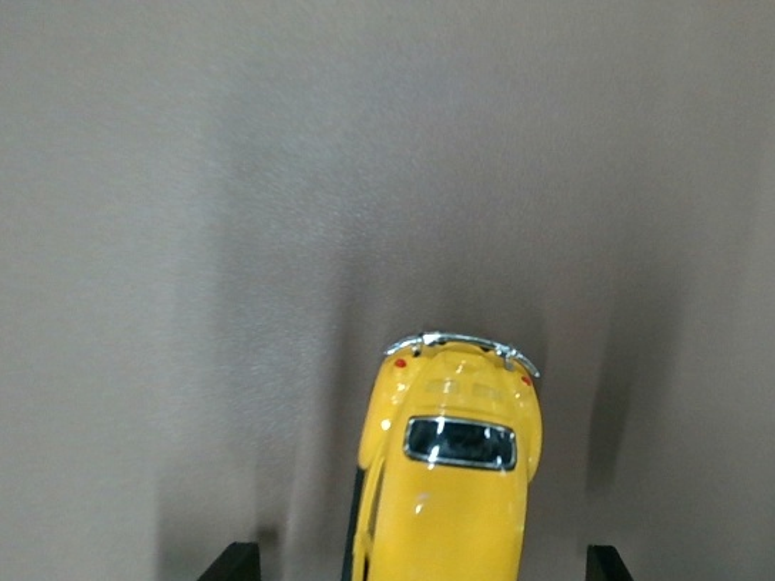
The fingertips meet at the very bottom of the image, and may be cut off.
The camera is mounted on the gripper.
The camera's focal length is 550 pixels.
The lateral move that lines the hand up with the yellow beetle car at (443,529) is 0.3in right.
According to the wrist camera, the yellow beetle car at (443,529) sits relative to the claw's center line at 1.1in up.
